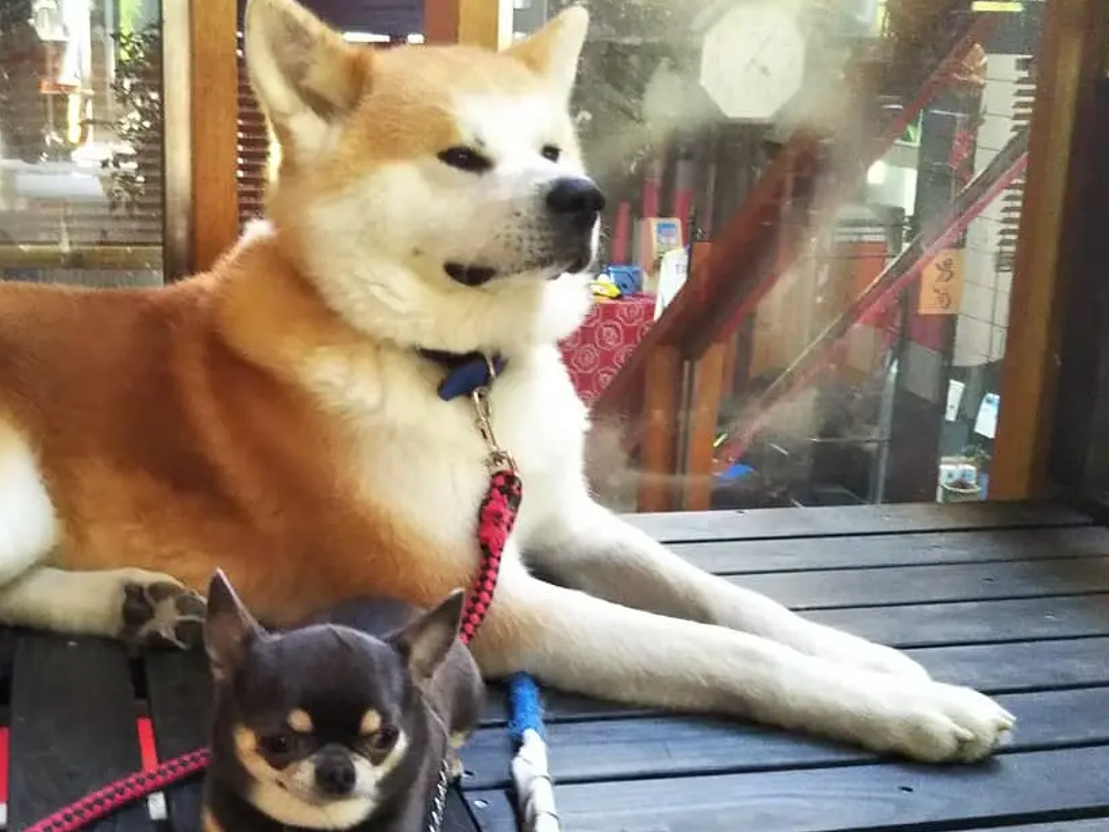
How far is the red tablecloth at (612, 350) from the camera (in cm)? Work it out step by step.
Endpoints: (650, 297), (577, 393)
Real span ≈ 30.6 cm
Span in the image = √((650 − 577)² + (393 − 297)²) = 121 px
Focal length ≈ 1490 px
Distance = focal length × real span ÷ span in the image = 1490 × 30.6 ÷ 121 = 376.8 cm
